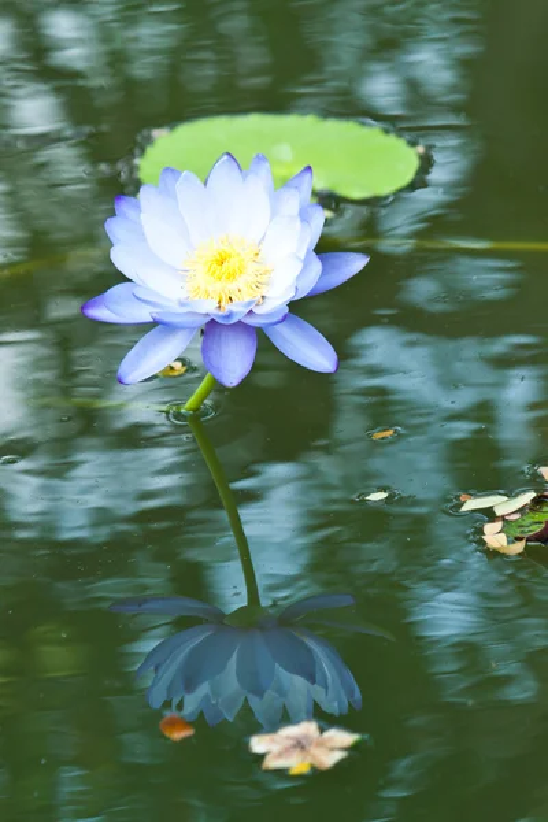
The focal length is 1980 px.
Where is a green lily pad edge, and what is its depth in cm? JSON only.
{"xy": [291, 150], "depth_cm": 119.2}
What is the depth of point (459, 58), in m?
1.307
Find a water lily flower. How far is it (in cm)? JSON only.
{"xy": [219, 269], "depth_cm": 87.1}
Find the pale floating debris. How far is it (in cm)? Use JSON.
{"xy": [303, 747], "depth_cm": 73.9}
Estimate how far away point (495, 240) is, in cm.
106.7
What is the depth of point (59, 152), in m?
1.207
